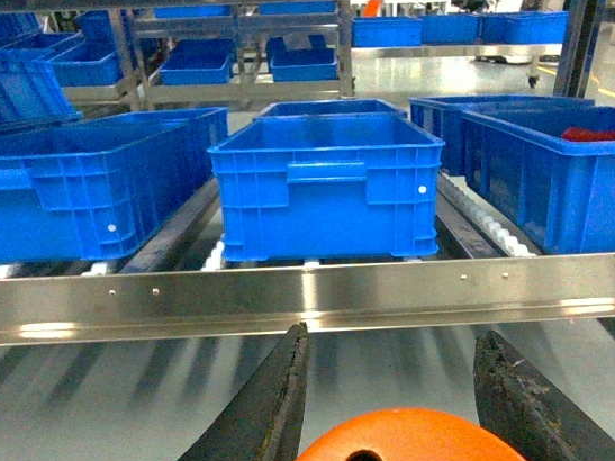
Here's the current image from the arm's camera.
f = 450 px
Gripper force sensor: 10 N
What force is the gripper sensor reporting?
10 N
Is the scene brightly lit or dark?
Brightly lit
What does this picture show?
Blue plastic bins sit on a metal conveyor or rack, with two dark gripper fingers and a rounded orange object at the bottom edge.
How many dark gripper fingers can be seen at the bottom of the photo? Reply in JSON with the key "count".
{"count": 2}
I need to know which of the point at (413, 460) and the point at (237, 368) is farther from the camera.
The point at (237, 368) is farther.
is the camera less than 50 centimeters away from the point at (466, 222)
no
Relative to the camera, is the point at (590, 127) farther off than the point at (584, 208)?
yes
